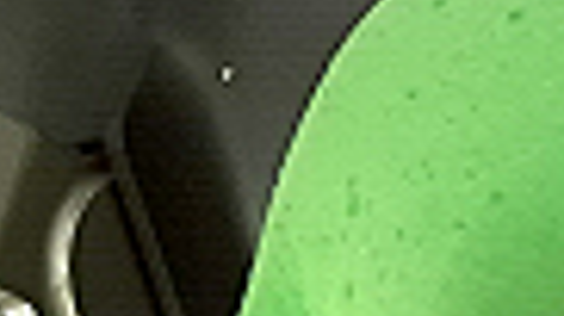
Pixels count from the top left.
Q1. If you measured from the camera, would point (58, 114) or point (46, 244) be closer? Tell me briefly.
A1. Looking at point (58, 114) and point (46, 244), what sits nearer the lens is point (46, 244).

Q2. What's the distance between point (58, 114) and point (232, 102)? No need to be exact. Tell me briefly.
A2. distance from point (58, 114) to point (232, 102) is roughly 6 inches

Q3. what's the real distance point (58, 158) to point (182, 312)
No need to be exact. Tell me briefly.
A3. The straight-line distance between point (58, 158) and point (182, 312) is 4 inches.

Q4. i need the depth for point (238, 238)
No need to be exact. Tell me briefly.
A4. The estimated depth of point (238, 238) from the camera is 11 inches.

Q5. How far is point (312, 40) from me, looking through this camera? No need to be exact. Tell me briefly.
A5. The depth of point (312, 40) is 11 inches.

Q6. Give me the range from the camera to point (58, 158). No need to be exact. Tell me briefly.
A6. The camera is separated from point (58, 158) by 10 inches.

